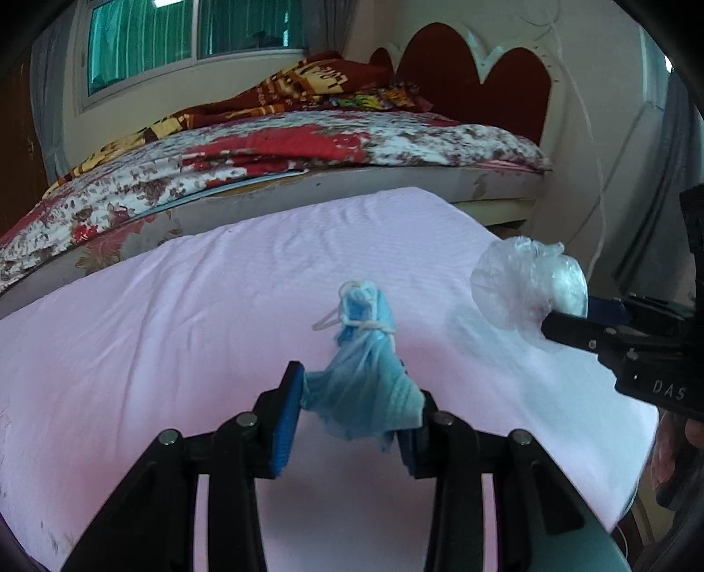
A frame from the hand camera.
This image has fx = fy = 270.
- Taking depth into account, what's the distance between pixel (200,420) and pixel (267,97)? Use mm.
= 1416
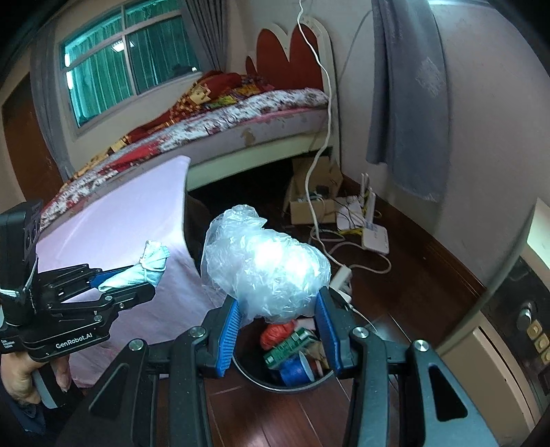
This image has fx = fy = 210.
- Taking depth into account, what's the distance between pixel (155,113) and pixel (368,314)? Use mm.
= 2349
